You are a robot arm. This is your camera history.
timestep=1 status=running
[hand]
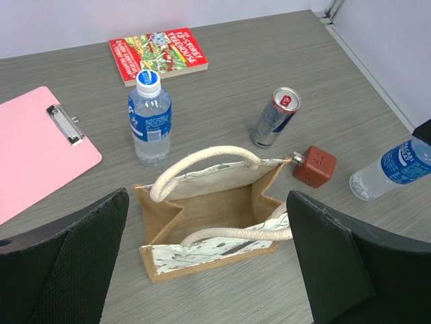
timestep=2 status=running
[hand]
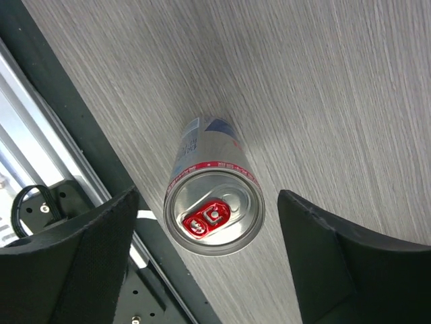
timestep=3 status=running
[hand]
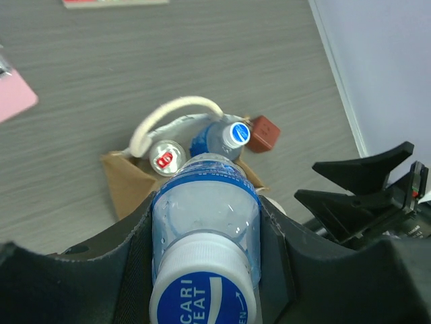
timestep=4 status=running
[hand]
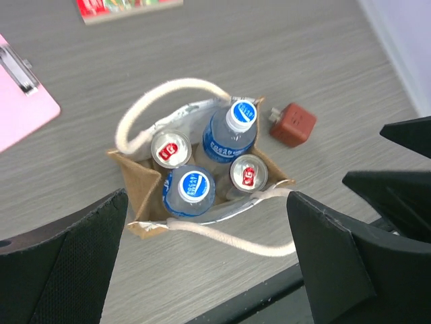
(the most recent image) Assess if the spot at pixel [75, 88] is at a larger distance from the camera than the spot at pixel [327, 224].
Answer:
Yes.
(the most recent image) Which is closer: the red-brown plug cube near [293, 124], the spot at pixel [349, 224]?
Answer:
The spot at pixel [349, 224].
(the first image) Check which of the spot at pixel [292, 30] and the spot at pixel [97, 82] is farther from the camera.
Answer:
The spot at pixel [292, 30].
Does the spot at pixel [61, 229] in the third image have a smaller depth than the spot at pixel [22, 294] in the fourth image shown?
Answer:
No.
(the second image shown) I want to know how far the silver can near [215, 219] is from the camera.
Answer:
13.2 centimetres.
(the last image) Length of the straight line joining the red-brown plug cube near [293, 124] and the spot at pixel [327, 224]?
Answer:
38.7 centimetres.
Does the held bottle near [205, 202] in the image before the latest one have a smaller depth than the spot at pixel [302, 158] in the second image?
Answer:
Yes.
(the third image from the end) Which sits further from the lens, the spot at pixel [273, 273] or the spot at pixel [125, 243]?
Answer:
The spot at pixel [273, 273].
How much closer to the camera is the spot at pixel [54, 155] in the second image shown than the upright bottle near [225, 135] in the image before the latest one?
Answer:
9.3 centimetres.
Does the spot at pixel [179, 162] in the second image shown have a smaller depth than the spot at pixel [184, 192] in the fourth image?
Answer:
Yes.
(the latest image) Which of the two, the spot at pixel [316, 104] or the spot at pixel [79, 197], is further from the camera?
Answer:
The spot at pixel [316, 104].
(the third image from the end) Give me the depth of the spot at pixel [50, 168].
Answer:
25.7 centimetres.
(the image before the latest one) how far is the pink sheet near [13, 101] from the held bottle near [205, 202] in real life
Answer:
45.2 centimetres.
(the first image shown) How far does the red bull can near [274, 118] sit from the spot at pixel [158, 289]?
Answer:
34.5 centimetres.
